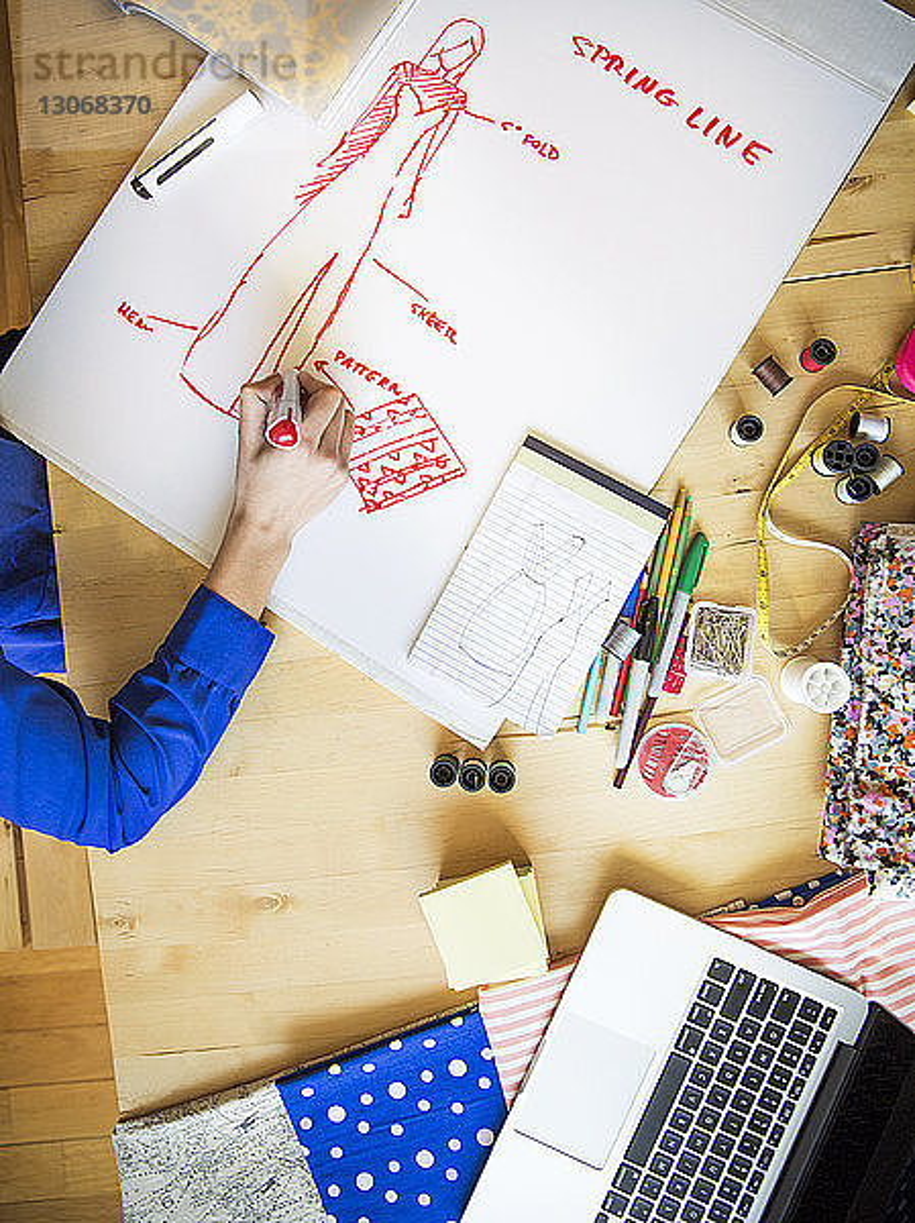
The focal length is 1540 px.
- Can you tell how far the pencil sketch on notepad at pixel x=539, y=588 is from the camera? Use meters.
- 1.192 m
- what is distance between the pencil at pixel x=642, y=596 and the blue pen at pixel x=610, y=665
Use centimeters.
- 6.0 cm
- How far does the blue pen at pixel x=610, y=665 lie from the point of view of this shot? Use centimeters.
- 121.4 cm
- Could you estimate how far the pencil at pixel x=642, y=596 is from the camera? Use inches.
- 47.8 in
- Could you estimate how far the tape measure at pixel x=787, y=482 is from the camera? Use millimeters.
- 1218 mm
